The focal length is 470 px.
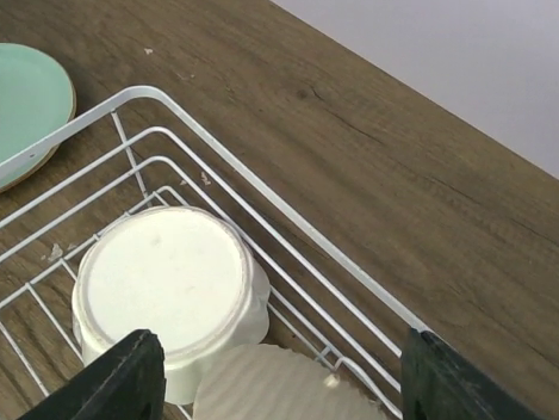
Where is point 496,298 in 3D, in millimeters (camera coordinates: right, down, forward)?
(178, 73, 385)

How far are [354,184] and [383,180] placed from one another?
0.092 feet

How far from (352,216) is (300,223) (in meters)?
0.14

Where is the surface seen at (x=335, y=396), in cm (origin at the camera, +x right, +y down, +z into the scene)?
(3.2, 10.8, 27.4)

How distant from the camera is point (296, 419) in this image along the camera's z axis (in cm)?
23.6

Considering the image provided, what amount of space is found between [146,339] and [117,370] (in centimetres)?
1.3

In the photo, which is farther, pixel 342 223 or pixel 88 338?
pixel 342 223

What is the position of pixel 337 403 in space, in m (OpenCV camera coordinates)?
(0.033, 0.110, 0.269)

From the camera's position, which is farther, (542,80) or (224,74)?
(224,74)

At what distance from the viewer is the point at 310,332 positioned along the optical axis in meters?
0.36

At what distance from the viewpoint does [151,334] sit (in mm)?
90

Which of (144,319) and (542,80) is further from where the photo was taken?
(542,80)

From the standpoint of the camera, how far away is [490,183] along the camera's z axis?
44.3cm

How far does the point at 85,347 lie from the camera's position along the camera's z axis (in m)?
0.29

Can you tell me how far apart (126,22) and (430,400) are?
55.2 cm

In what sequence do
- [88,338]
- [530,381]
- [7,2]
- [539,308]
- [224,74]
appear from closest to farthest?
[88,338]
[530,381]
[539,308]
[224,74]
[7,2]

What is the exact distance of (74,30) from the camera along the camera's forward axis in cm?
51.5

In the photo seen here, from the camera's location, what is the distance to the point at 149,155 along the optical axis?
43.5cm

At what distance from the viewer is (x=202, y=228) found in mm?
327

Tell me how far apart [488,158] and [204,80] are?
0.985ft

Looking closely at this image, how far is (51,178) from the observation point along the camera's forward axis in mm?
417

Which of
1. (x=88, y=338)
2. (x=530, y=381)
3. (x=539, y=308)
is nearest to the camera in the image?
(x=88, y=338)

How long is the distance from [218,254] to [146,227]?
0.185ft
